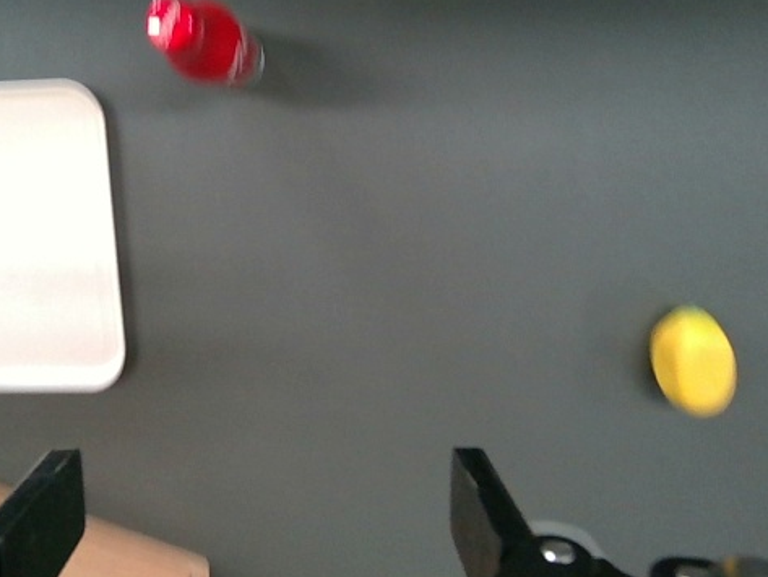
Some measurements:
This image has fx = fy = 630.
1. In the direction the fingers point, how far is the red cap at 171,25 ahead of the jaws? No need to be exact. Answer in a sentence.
Depth-wise, along the approach, the red cap at 171,25 lies in front of the fingers by 0.20 m.
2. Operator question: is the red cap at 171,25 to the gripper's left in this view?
yep
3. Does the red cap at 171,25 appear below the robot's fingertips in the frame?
Nope.
